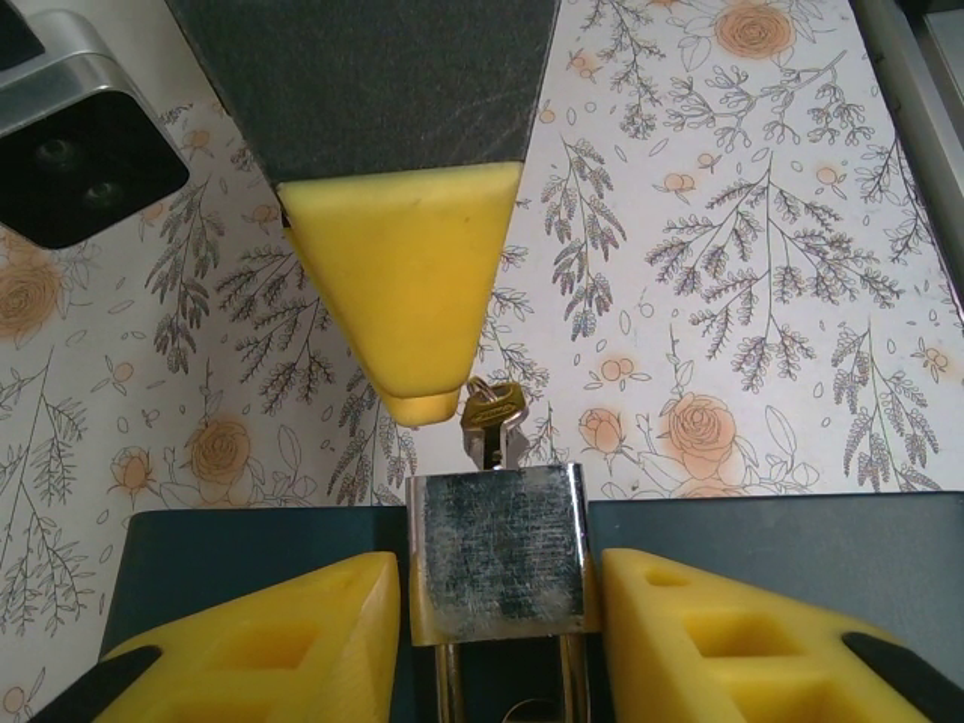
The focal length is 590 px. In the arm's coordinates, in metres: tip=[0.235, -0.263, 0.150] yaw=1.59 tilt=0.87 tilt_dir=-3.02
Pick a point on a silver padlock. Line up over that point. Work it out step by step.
Silver padlock: at (497, 538)
Where the gripper would land: (498, 577)
Error right in the image ≈ 0.000 m
Error up in the image ≈ 0.006 m
Image right, in the arm's axes = (cos(yaw), sin(yaw)) = (cos(1.59), sin(1.59)) = (-0.019, 1.000)
Image up, in the arm's axes = (-sin(yaw), cos(yaw)) = (-1.000, -0.019)
Move = error right · image right + error up · image up = 0.000 · (-0.019, 1.000) + 0.006 · (-1.000, -0.019) = (-0.006, 0.000) m
Target = tip + move = (0.235, -0.263) + (-0.006, 0.000) = (0.229, -0.263) m
Distance to move = √((-0.006)² + 0.000²) = 0.006 m
Already lined up (within 0.02 m)? 0.006 < 0.02, so yes
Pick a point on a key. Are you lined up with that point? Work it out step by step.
Key: at (493, 407)
Where the gripper would land: (498, 577)
Error right in the image ≈ -0.001 m
Error up in the image ≈ 0.031 m
Image right, in the arm's axes = (cos(yaw), sin(yaw)) = (cos(1.59), sin(1.59)) = (-0.019, 1.000)
Image up, in the arm's axes = (-sin(yaw), cos(yaw)) = (-1.000, -0.019)
Move = error right · image right + error up · image up = -0.001 · (-0.019, 1.000) + 0.031 · (-1.000, -0.019) = (-0.031, -0.002) m
Target = tip + move = (0.235, -0.263) + (-0.031, -0.002) = (0.204, -0.265) m
Distance to move = √((-0.031)² + (-0.002)²) = 0.031 m
Lined up (within 0.02 m)? 0.031 ≥ 0.02, so no
